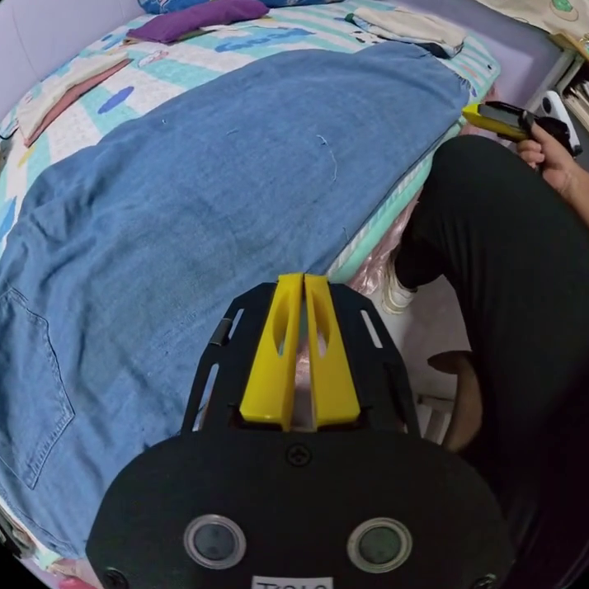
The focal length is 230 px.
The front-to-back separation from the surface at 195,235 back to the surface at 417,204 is 16.9 cm.
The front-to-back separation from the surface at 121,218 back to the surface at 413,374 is 64.8 cm.
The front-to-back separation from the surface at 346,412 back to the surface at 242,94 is 18.8 cm.
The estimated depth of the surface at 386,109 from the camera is 28.0 cm.
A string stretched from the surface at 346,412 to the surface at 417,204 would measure 42.0 cm.
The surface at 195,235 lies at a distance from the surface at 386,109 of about 35.0 cm.
